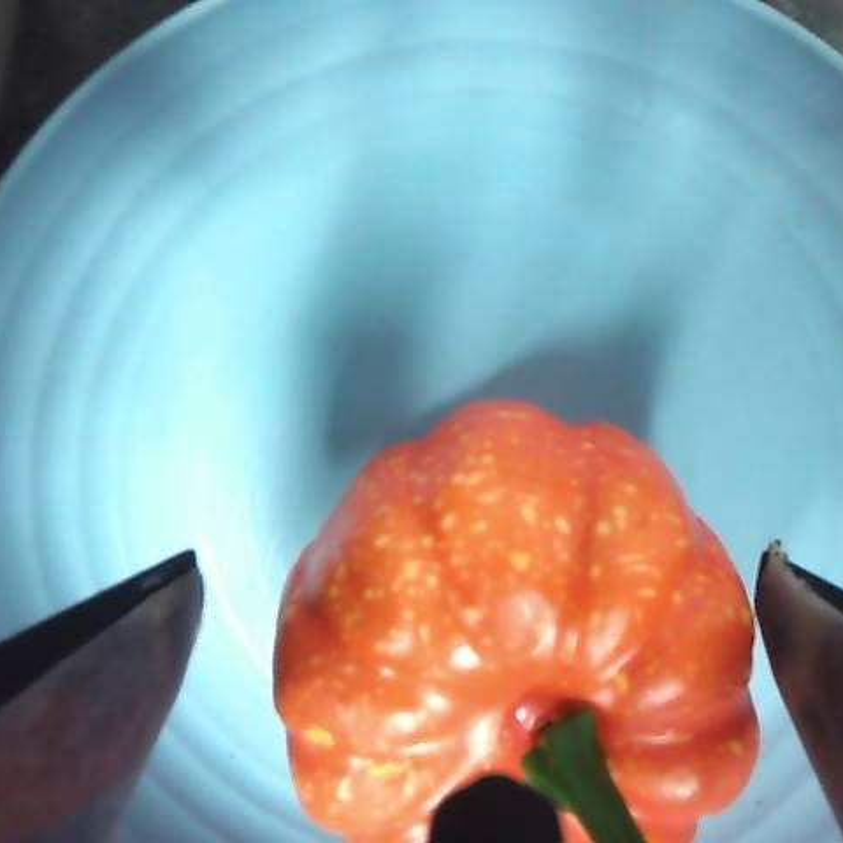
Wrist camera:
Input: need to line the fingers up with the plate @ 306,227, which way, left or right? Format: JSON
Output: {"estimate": "left"}
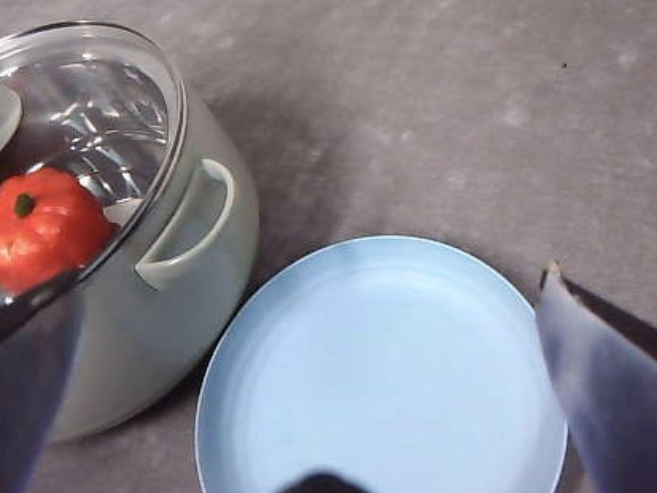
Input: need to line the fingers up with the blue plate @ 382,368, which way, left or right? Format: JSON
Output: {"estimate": "right"}
